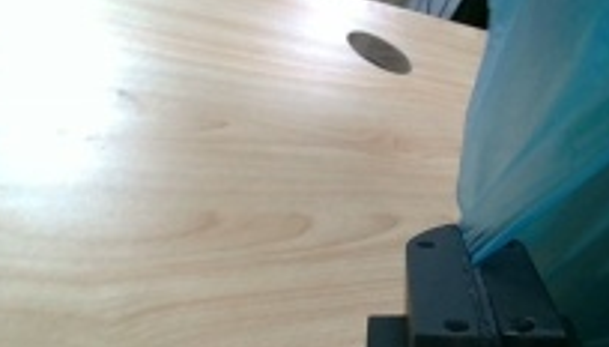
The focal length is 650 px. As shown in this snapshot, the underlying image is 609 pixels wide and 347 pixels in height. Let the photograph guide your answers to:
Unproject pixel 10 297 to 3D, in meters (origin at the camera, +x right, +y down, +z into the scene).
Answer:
(-0.085, 0.037, 0.202)

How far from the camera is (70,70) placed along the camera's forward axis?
0.302 meters

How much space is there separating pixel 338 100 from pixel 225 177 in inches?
4.61

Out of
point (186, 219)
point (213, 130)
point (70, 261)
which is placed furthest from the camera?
point (213, 130)

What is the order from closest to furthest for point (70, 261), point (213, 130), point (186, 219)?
point (70, 261) → point (186, 219) → point (213, 130)

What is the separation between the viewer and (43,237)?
224 mm

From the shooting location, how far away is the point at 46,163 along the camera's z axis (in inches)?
9.91

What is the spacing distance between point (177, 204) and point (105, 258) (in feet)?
0.134

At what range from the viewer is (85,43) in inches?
12.69

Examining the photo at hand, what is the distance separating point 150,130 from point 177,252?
7.1 cm

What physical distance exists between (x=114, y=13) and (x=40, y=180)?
13.8 cm

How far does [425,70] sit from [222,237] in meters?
0.261

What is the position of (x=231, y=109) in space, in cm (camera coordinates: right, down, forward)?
(-3.4, -3.0, 32.6)

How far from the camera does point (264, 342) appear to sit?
8.74 inches

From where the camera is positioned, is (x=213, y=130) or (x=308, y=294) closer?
(x=308, y=294)

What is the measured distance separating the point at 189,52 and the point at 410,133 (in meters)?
0.130

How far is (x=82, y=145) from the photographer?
26.7 cm

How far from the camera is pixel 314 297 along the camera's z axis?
248mm

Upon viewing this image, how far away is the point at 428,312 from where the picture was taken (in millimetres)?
82

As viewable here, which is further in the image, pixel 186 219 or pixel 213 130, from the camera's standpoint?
pixel 213 130

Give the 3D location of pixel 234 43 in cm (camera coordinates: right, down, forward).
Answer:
(-3.7, -7.1, 38.1)

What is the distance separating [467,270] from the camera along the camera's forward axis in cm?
9.6
